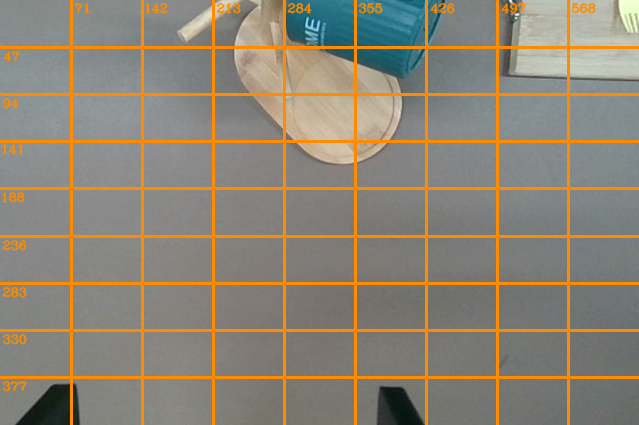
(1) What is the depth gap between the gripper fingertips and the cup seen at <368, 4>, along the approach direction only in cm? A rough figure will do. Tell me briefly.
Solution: To be level with the cup seen at <368, 4>, the gripper must still advance 20 centimeters.
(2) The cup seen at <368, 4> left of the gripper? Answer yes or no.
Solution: No.
